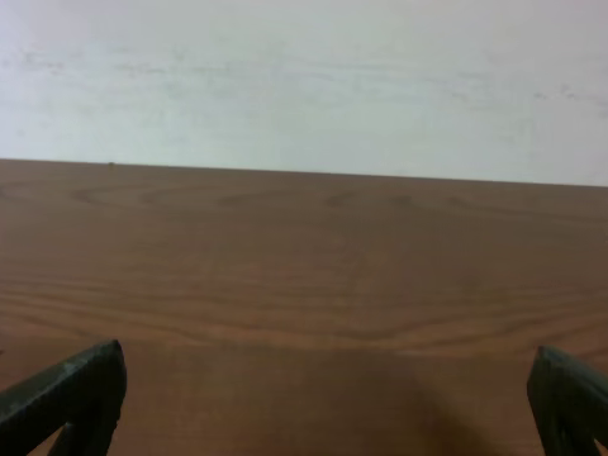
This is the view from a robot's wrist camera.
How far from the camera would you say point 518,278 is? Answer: Approximately 40.2 centimeters.
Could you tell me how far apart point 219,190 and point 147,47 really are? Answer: Approximately 20.7 centimeters.
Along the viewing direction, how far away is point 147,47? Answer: Approximately 54.4 centimeters.
